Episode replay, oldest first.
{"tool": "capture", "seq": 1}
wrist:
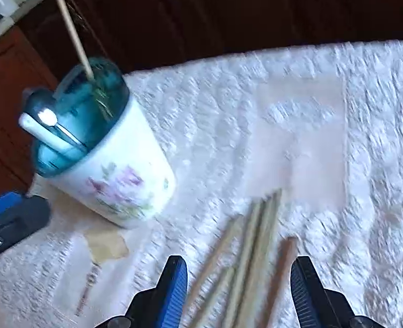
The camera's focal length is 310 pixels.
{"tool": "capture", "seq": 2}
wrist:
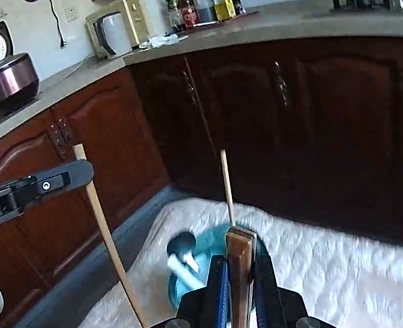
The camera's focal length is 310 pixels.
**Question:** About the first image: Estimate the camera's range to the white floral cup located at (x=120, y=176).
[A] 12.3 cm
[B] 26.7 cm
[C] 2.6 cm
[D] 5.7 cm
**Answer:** [B] 26.7 cm

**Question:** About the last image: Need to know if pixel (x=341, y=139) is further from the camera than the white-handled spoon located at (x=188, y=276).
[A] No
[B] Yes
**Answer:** [B] Yes

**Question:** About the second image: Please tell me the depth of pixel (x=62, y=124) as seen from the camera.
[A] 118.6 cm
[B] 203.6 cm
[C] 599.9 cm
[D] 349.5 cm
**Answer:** [A] 118.6 cm

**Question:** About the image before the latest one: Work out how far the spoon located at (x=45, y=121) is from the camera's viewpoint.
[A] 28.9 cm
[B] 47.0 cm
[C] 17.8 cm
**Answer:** [A] 28.9 cm

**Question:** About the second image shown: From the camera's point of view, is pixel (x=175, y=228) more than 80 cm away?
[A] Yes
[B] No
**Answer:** [B] No

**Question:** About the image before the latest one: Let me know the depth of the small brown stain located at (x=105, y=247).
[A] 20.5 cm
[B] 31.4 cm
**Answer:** [B] 31.4 cm

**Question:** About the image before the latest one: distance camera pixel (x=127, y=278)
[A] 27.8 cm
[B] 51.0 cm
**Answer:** [A] 27.8 cm

